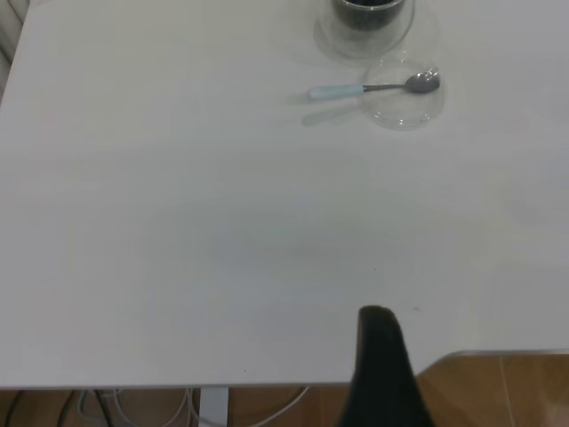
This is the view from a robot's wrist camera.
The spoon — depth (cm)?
About 56.8 centimetres
